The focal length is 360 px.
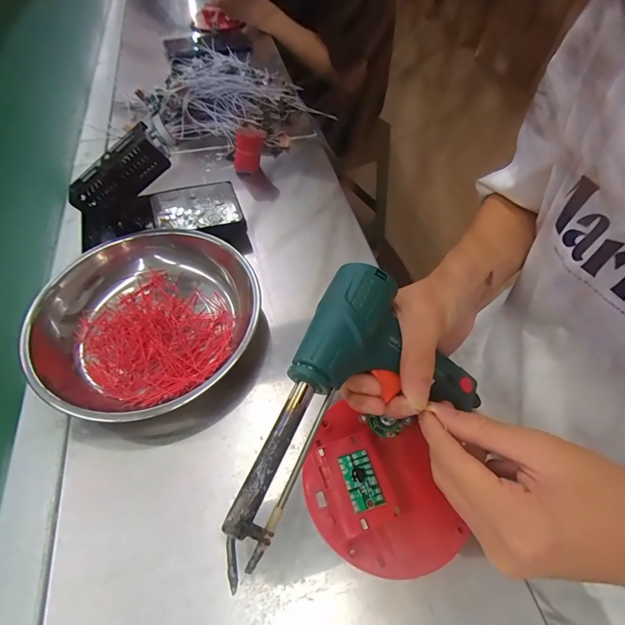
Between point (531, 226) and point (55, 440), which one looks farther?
point (531, 226)

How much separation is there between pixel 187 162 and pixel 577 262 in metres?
0.456

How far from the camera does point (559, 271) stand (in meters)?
0.269

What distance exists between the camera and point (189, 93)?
0.484 meters

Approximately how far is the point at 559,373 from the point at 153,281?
38.9cm

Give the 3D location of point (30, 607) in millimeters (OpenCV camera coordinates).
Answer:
(-175, 183, 220)

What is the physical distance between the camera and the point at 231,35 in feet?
2.345

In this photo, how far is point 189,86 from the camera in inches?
18.81

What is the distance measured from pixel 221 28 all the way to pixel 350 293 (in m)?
0.780

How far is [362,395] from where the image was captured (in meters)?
0.235

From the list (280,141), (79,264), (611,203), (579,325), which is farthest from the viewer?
(280,141)

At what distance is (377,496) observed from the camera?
239mm

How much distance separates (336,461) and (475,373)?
0.711 feet

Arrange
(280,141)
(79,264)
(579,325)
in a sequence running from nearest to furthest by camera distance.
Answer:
(579,325), (79,264), (280,141)

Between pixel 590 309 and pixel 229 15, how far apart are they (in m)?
0.841

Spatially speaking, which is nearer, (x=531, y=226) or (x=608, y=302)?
(x=608, y=302)

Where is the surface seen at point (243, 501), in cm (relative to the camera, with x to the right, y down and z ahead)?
(-3.5, 9.6, 18.0)

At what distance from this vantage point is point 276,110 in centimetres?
53.4

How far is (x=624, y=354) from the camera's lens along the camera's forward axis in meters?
0.247

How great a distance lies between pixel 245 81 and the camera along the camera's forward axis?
0.504 meters

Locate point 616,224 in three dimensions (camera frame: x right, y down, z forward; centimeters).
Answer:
(18.7, -5.4, 21.9)

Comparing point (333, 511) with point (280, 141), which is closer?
point (333, 511)

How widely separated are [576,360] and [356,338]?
203 millimetres
